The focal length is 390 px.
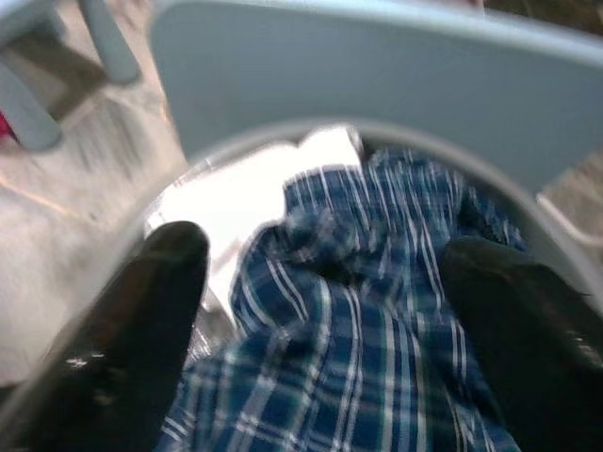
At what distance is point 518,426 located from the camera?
71 mm

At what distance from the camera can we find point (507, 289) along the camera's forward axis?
7.4 centimetres

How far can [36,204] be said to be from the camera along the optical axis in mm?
756

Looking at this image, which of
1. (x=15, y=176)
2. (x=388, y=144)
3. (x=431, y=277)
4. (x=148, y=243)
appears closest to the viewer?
(x=148, y=243)

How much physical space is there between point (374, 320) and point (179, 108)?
0.233m

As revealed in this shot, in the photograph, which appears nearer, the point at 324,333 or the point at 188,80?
the point at 324,333

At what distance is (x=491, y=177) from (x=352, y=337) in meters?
0.200

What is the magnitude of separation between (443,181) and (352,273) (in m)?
0.085

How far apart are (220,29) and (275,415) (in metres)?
0.225

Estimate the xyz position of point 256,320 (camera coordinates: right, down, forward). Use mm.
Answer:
(-19, 38, 153)

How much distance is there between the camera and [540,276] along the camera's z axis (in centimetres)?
7.1

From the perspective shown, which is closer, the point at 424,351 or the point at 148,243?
the point at 148,243

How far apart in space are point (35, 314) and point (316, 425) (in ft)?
2.408

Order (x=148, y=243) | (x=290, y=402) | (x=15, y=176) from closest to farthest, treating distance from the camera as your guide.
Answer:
(x=148, y=243) → (x=290, y=402) → (x=15, y=176)

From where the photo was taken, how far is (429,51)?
0.820 feet

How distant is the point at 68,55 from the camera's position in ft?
3.007

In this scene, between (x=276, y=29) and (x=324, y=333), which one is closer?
(x=324, y=333)

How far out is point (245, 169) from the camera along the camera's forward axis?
0.215m

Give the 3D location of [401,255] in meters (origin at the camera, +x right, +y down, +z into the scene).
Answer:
(0.049, 0.015, 0.191)

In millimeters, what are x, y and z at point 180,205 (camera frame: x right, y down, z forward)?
(-65, -10, 202)

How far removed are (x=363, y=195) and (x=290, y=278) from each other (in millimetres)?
69

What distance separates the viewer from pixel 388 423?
5.05 inches

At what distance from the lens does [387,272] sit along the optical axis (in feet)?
0.604
